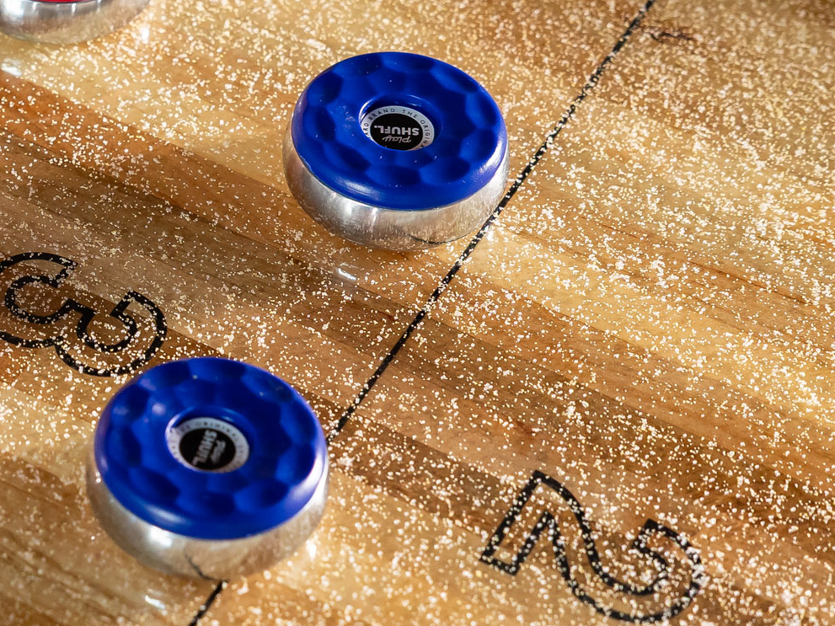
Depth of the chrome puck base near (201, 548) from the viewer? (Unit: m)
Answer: Around 0.761m.
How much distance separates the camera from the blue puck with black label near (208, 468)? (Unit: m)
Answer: Around 0.774m.
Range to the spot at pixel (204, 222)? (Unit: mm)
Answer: Around 839mm.
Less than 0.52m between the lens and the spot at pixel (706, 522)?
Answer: No.
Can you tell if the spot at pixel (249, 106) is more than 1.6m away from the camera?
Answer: No.
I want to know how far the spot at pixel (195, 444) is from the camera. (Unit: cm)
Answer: Around 77.8cm.
